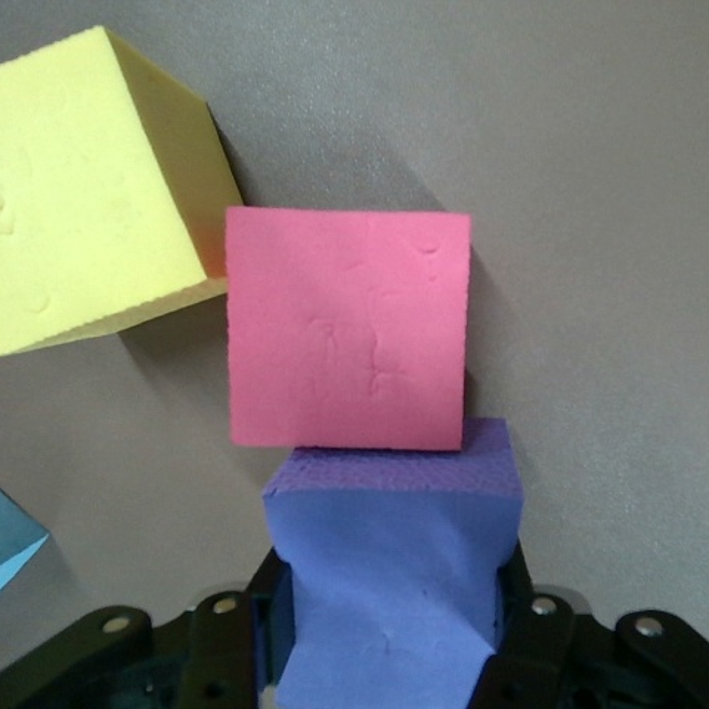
the pink block near x=346, y=306 width, estimated - 5.8 centimetres
